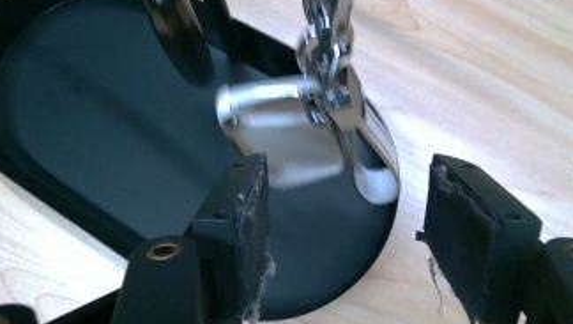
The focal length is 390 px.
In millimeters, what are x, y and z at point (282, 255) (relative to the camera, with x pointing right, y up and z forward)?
(-2, -58, 236)

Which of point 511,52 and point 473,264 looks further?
point 511,52

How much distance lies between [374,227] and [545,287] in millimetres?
174

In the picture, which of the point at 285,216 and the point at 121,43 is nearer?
the point at 285,216

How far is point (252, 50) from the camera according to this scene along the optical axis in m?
0.264

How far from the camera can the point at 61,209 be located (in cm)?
25.0

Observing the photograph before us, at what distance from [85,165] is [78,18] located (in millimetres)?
112

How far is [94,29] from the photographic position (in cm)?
29.0

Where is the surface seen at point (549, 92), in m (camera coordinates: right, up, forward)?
(0.180, 0.047, 0.249)

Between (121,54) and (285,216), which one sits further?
(121,54)

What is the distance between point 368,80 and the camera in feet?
0.864

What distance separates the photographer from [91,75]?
11.06 inches

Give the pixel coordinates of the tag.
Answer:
[285,137]

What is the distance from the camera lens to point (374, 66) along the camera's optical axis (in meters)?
0.265

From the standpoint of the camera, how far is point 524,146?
0.240 metres

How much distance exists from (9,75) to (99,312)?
0.285m

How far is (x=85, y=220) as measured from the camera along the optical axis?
0.827ft
